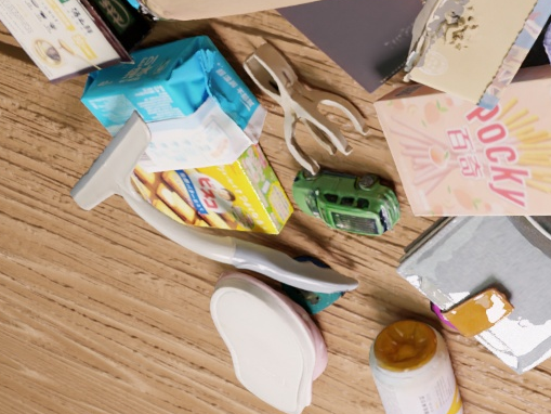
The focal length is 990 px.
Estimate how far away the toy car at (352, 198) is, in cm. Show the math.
Opposite edges: (291, 196), (400, 207)
Actual span ≈ 8.5 cm
Span in pixels = sqrt((400 - 291)^2 + (207 - 196)^2) = 110 px
Depth = focal length * actual span / span in pixels = 990 * 8.5 / 110 = 76.5 cm
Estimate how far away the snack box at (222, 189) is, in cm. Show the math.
Opposite edges: (143, 196), (275, 172)
Actual span ≈ 11.5 cm
Span in pixels = sqrt((275 - 143)^2 + (196 - 172)^2) = 134 px
Depth = focal length * actual span / span in pixels = 990 * 11.5 / 134 = 85.0 cm
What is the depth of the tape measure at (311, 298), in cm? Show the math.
Opposite edges: (293, 258), (340, 298)
Actual span ≈ 5.5 cm
Span in pixels = sqrt((340 - 293)^2 + (298 - 258)^2) = 62 px
Depth = focal length * actual span / span in pixels = 990 * 5.5 / 62 = 87.8 cm
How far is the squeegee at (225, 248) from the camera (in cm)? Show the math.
Opposite edges: (126, 121), (352, 290)
Actual span ≈ 23.1 cm
Span in pixels = sqrt((352 - 126)^2 + (290 - 121)^2) = 282 px
Depth = focal length * actual span / span in pixels = 990 * 23.1 / 282 = 81.1 cm
